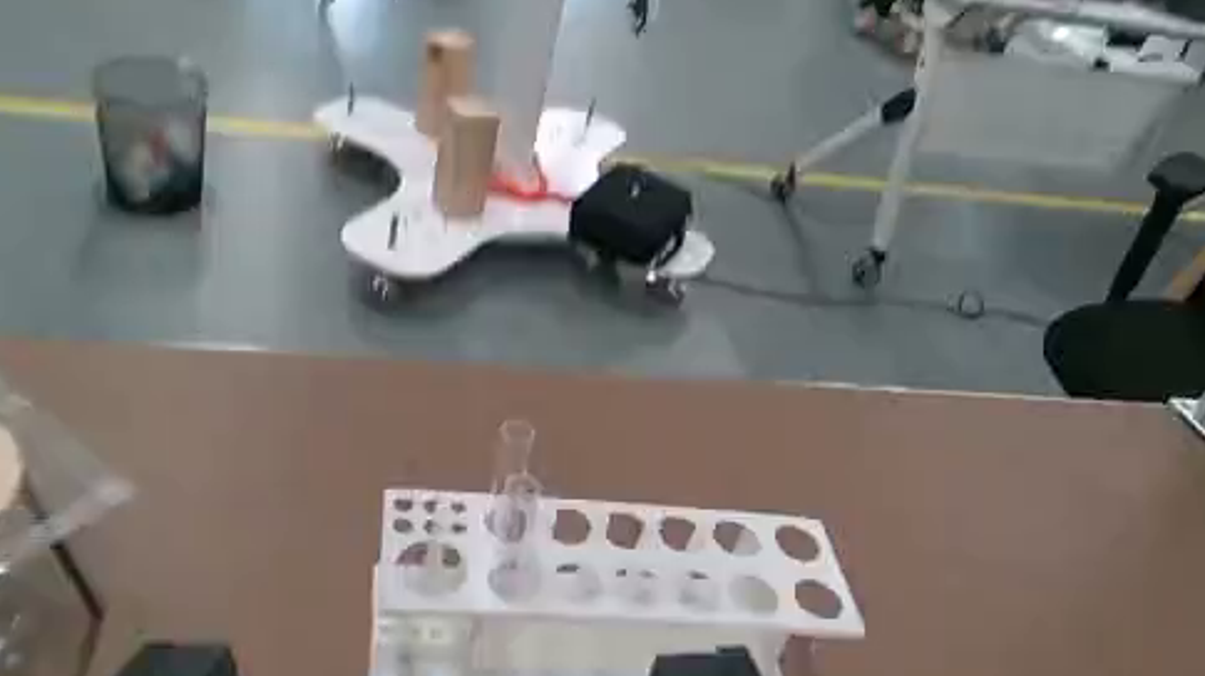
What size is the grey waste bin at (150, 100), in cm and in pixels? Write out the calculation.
Physical size ≈ 34.5 cm
Opposite edges: (150, 58), (150, 212)
Apparent size = 212 - 58 = 154 px
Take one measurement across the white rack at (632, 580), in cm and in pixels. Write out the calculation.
Physical size ≈ 21.9 cm
Opposite edges: (377, 611), (863, 632)
Apparent size = √((863 - 377)² + (632 - 611)²) = 486 px
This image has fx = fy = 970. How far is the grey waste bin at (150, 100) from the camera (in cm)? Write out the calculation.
Depth = focal length × physical size / apparent size = 970 × 34.5 / 154 = 217.3 cm
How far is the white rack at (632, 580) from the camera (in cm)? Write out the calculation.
Depth = focal length × physical size / apparent size = 970 × 21.9 / 486 = 43.7 cm
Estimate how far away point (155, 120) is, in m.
2.061
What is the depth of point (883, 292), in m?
2.463
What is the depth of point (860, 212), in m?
2.834
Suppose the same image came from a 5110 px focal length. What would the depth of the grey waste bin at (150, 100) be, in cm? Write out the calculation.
Depth = focal length × physical size / apparent size = 5110 × 34.5 / 154 = 1144.8 cm
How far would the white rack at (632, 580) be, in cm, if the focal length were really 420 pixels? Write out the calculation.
Depth = focal length × physical size / apparent size = 420 × 21.9 / 486 = 18.9 cm
